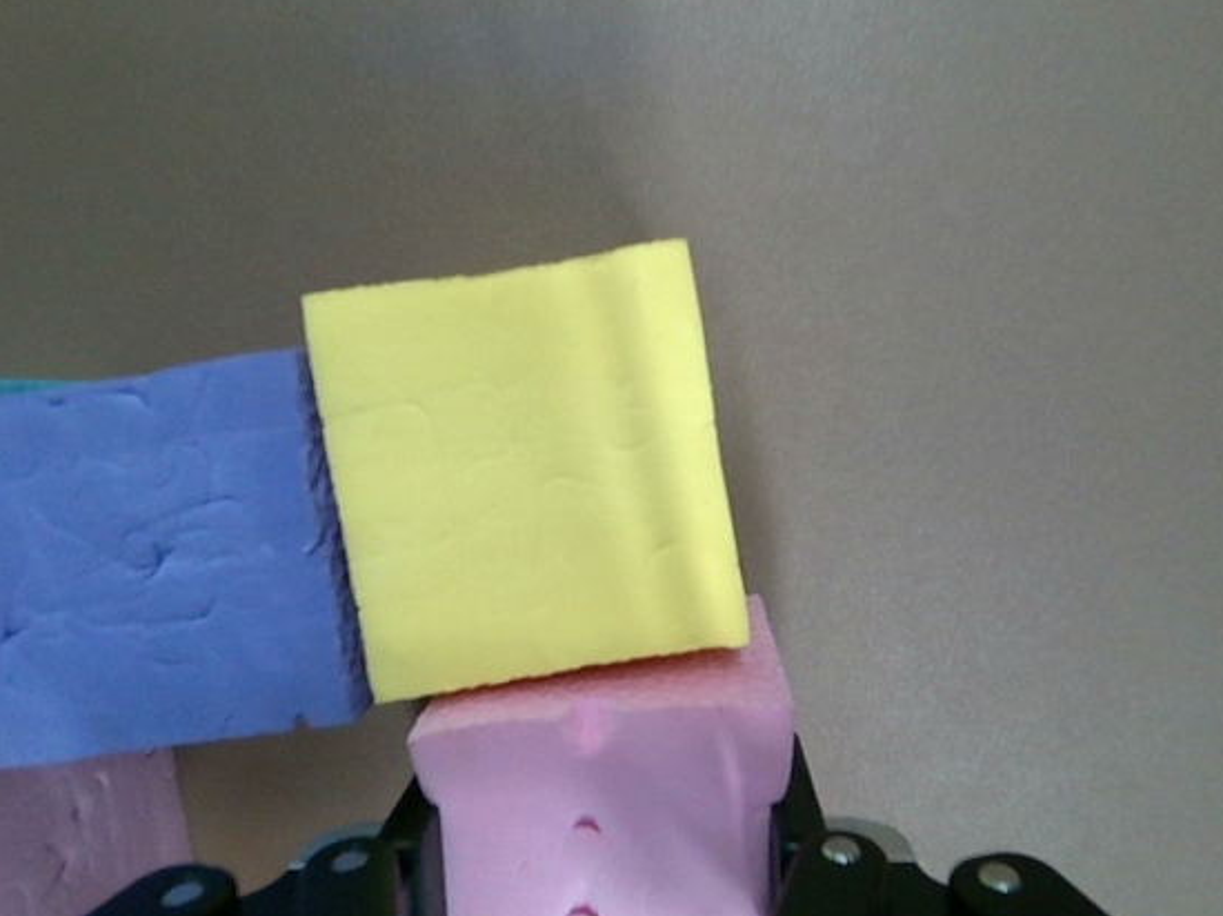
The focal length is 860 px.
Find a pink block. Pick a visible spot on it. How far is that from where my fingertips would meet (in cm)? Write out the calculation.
Where the fingertips would meet: at (617, 768), depth: about 16.4 cm
Pink block: at (608, 794), depth: about 13.1 cm
Forward = object depth - fingertip depth = 13.1 - 16.4 = -3.3 cm
Right of the fingertips: about 0.1 cm
Down from the fingertips: about -0.8 cm
Distance = sqrt(forward^2 + right^2 + down^2) = sqrt((-3.3)^2 + 0.1^2 + (-0.8)^2) = 3.4 cm
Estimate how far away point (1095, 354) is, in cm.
18.8
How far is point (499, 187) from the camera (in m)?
0.19
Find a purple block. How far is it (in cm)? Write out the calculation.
Pixel: (152, 574)
Edges: (116, 382), (177, 743)
Apparent size = sqrt((177 - 116)^2 + (743 - 382)^2) = 366 px
Actual size: about 5.8 cm
Distance from the camera = focal length * actual size / apparent size = 860 * 5.8 / 366 = 13.6 cm
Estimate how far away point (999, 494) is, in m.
0.19
